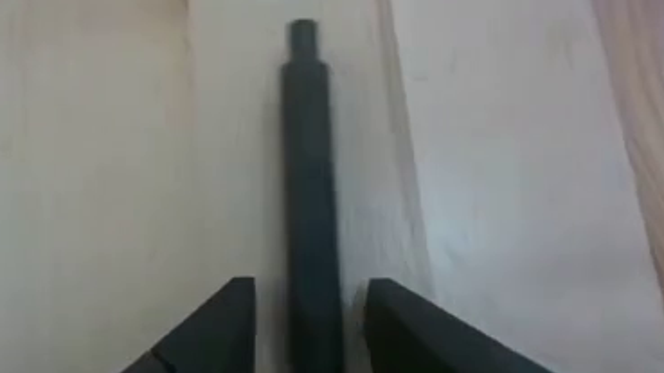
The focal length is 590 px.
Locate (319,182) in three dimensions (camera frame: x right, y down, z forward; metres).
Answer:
(-0.003, -0.001, 0.102)

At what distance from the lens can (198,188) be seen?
102 mm

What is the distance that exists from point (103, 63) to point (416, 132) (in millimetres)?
59

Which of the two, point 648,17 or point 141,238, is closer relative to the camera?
point 141,238

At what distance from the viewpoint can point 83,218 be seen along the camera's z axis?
98 mm

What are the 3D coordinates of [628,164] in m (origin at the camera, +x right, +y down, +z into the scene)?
(0.054, -0.004, 0.116)

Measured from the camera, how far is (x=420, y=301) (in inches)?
3.80

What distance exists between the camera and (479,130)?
113 millimetres

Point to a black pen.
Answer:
[308,217]

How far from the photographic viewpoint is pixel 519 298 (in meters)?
0.107

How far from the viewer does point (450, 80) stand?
0.115 metres

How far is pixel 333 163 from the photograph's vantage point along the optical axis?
10.5 centimetres

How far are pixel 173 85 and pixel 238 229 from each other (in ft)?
0.096

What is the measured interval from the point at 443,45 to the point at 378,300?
5.1cm

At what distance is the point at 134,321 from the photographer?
9.5 cm

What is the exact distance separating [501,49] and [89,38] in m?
0.079

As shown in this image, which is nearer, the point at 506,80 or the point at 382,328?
the point at 382,328
